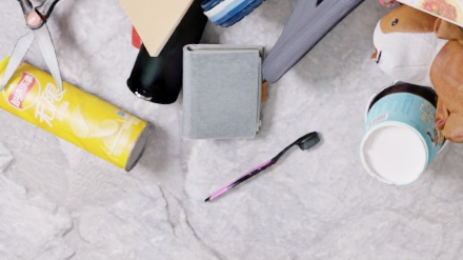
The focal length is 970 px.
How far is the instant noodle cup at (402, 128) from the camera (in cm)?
114.3
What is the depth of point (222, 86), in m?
1.195
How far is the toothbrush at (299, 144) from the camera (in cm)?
125.3
